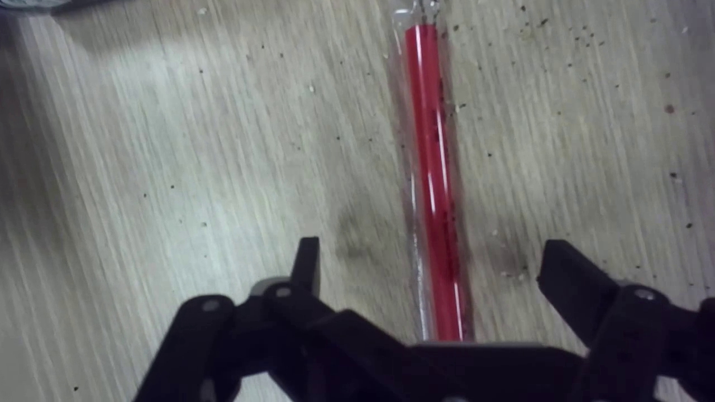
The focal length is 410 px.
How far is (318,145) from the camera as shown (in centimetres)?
16.9

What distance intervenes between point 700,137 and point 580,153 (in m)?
0.043

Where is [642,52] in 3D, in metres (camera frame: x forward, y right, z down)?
(0.152, 0.105, -0.056)

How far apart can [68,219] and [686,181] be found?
0.261 metres

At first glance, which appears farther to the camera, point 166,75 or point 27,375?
point 27,375

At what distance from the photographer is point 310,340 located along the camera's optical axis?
0.307 feet

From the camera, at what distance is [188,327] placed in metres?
0.098

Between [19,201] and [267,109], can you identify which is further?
[19,201]

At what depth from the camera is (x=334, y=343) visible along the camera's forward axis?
87mm

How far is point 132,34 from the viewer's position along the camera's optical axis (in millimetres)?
172

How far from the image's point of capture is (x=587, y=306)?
0.131 metres

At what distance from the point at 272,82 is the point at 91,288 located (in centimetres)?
13.1

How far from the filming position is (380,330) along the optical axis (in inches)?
3.62

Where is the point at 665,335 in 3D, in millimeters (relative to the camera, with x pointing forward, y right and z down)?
(92, 69, 30)

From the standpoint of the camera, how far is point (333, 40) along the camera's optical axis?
0.163 metres

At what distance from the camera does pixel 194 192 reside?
7.04 inches

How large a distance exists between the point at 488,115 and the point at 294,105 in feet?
0.254

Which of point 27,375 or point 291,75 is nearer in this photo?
point 291,75

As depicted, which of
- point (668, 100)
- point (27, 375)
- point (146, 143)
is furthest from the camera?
point (27, 375)

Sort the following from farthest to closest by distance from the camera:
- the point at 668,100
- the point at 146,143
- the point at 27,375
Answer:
the point at 27,375, the point at 146,143, the point at 668,100

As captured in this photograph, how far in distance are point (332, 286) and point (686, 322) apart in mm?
120

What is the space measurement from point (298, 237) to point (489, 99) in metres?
0.096

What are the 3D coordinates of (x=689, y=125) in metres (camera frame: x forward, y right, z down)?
(0.153, 0.124, -0.029)
